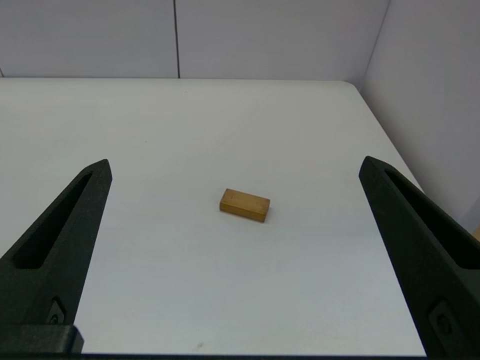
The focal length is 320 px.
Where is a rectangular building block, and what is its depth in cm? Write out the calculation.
Position in the image: (244, 204)
Edge pixels: (221, 199), (268, 211)
Size in the image = sqrt((268 - 221)^2 + (211 - 199)^2) = 49 px
Physical size ≈ 5.6 cm
Depth = focal length * physical size / size in the image = 320 * 5.6 / 49 = 36.6 cm
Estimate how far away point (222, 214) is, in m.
0.384
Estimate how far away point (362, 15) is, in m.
0.566
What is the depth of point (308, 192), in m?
0.411
